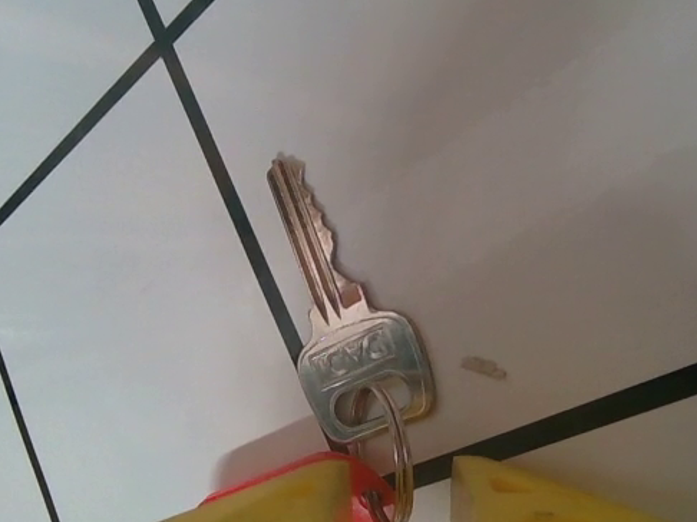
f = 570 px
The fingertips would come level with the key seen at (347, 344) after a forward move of 2 centimetres.
